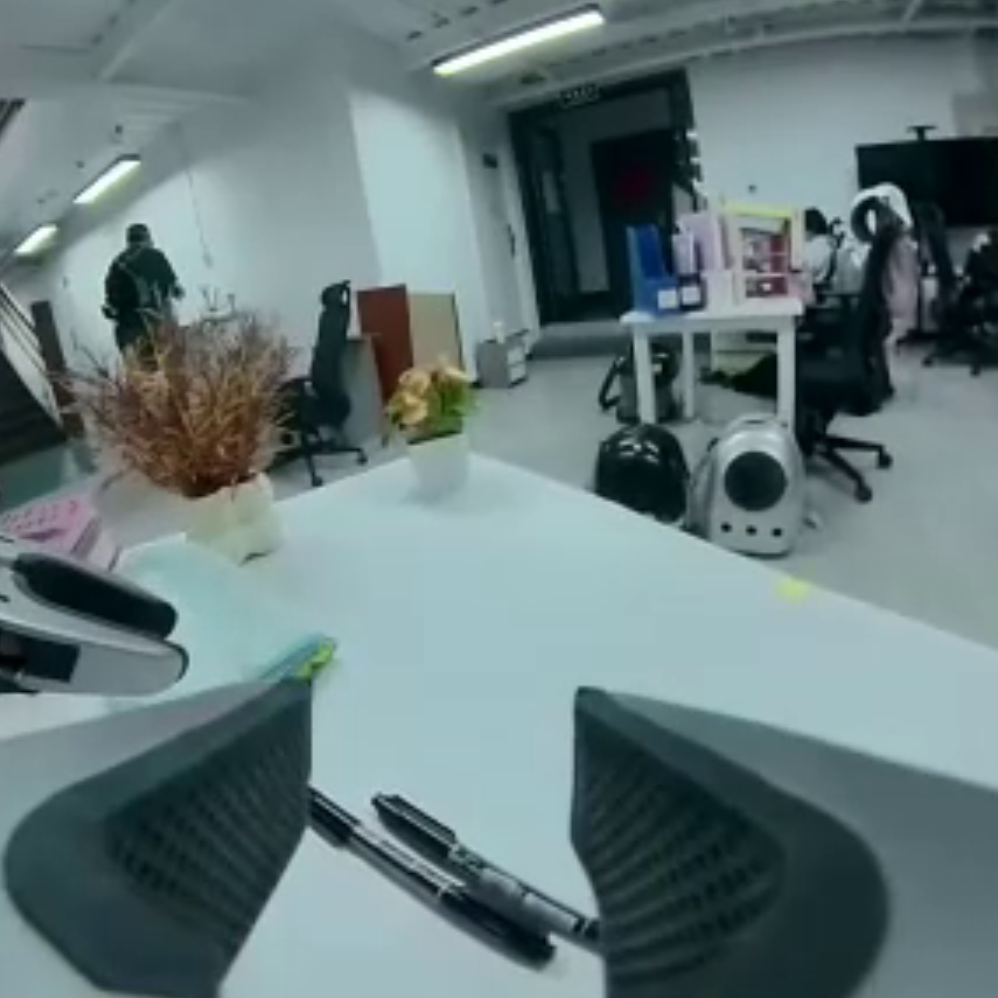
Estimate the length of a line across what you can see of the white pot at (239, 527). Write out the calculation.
Physical span ≈ 9.0 cm
Opposite edges: (187, 537), (274, 512)
Apparent span = √((274 − 187)² + (537 − 512)²) = 91 px
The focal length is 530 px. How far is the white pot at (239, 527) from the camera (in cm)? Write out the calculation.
Distance = focal length × physical span ÷ apparent span = 530 × 9.0 ÷ 91 = 52.4 cm
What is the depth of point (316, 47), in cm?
309.5
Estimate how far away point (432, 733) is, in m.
0.274
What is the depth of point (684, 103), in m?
3.800
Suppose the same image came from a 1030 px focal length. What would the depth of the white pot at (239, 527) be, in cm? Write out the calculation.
Distance = focal length × physical span ÷ apparent span = 1030 × 9.0 ÷ 91 = 101.9 cm
